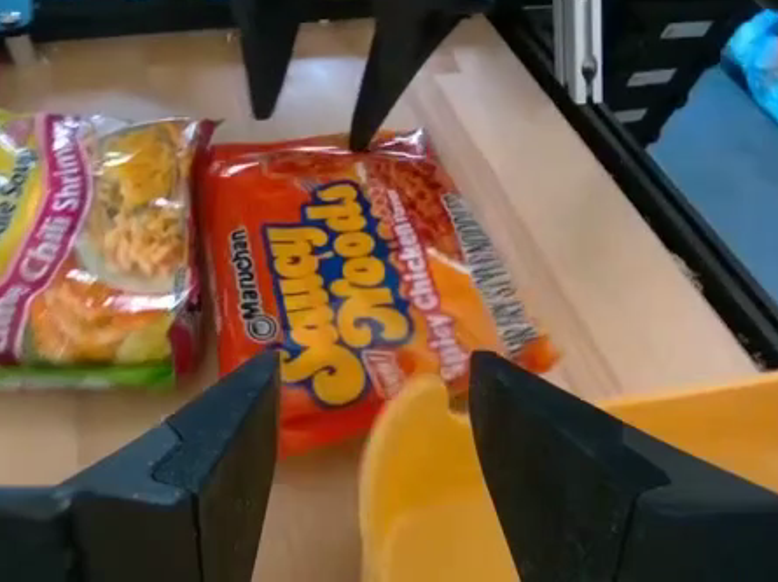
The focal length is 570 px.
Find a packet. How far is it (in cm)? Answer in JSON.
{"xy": [362, 284], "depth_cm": 20.8}
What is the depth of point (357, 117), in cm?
24.0
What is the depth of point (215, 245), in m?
0.219
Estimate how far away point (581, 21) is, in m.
0.335
